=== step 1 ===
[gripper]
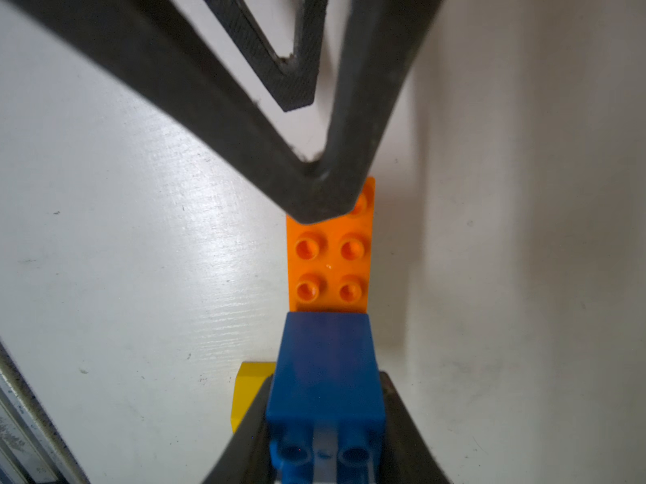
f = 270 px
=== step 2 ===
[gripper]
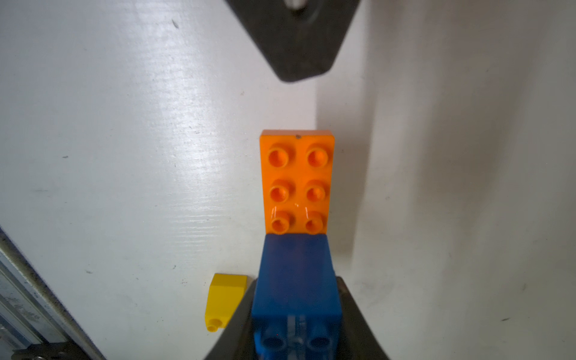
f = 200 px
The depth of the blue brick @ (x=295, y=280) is 3.1 inches.
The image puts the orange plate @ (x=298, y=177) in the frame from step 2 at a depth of 3.6 inches.
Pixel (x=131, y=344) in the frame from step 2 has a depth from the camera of 9.6 inches.
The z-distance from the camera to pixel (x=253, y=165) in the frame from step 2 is 6.0 inches.
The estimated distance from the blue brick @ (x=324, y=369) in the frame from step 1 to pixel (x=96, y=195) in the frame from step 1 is 6.4 inches.
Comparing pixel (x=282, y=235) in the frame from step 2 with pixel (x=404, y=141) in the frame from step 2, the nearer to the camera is pixel (x=282, y=235) in the frame from step 2.
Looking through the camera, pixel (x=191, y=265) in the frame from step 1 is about 6.7 inches away.
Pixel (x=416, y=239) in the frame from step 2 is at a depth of 7.6 inches.
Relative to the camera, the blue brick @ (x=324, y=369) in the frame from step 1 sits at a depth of 3.2 inches.
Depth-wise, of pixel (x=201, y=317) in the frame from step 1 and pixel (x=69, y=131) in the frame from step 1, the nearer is pixel (x=69, y=131) in the frame from step 1.
